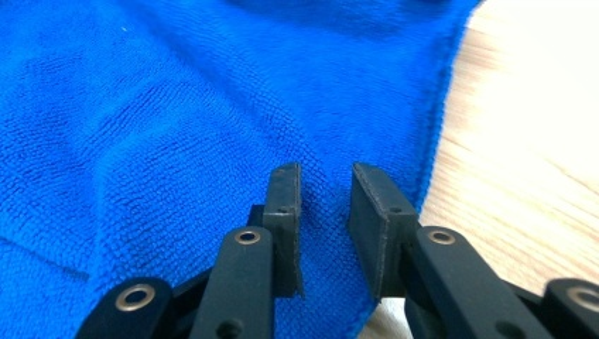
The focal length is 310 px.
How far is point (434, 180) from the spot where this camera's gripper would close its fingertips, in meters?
0.042

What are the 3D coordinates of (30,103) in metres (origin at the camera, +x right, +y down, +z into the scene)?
(-0.114, -0.028, 0.129)

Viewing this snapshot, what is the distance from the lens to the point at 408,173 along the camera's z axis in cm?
10.2

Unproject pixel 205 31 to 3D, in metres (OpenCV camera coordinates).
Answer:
(-0.044, -0.066, 0.145)

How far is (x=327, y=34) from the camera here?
0.518ft

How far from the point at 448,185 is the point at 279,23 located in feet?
0.385

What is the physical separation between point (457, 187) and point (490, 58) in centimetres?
7.7

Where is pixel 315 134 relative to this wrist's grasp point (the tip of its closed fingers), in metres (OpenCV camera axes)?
(-0.002, -0.021, 0.002)

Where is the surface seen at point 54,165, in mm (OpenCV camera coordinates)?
(-87, -2, 109)

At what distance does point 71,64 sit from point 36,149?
63 millimetres

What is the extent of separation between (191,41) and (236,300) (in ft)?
0.427

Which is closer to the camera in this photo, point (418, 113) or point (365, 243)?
point (365, 243)

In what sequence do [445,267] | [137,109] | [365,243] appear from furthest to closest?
1. [137,109]
2. [365,243]
3. [445,267]

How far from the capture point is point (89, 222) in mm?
97

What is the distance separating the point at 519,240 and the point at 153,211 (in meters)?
0.125

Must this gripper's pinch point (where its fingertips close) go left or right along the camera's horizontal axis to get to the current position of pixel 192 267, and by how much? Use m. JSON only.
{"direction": "left", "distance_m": 0.040}

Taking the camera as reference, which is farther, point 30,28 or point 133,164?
point 30,28

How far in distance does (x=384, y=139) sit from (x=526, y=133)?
66mm

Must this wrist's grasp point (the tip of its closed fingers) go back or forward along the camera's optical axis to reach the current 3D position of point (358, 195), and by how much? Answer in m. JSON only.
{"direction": "back", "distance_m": 0.024}

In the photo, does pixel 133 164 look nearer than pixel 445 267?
No

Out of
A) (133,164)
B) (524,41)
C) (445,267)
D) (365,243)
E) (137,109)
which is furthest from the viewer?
(524,41)

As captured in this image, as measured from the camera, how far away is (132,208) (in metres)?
0.096

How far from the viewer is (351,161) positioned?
108 millimetres

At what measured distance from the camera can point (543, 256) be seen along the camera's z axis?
104 mm

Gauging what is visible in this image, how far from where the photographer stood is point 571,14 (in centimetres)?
16.3

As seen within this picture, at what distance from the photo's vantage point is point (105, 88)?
0.140 meters

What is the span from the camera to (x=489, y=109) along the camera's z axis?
135 millimetres
